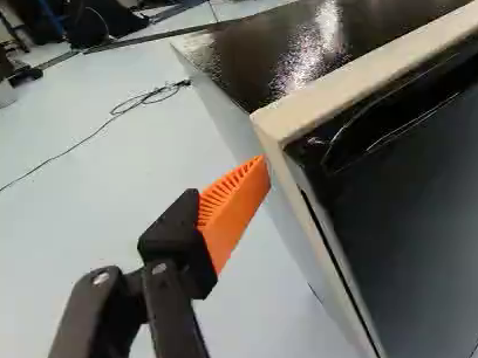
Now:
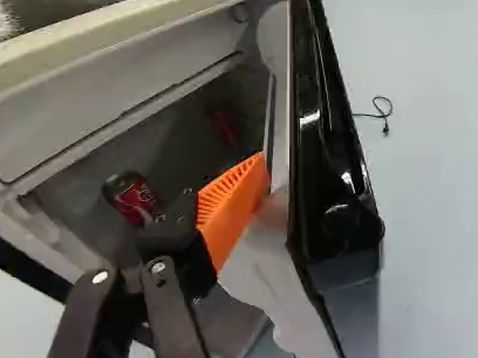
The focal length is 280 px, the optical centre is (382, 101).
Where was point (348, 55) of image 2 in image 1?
out of view
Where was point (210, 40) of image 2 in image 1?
hidden
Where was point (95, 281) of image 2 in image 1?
on the gripper
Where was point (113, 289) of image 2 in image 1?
on the gripper
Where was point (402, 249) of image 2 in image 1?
out of view
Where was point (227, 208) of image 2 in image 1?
on the gripper
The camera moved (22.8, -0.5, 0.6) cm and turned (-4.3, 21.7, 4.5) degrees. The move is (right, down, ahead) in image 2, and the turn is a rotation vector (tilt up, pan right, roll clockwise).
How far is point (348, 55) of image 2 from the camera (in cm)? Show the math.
Match in image 1: out of view, so can't triangulate
Depth by eye ≈ 189.2 cm
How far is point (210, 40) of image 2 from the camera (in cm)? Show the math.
Match in image 1: hidden, so can't triangulate
Depth by eye ≈ 45.9 cm
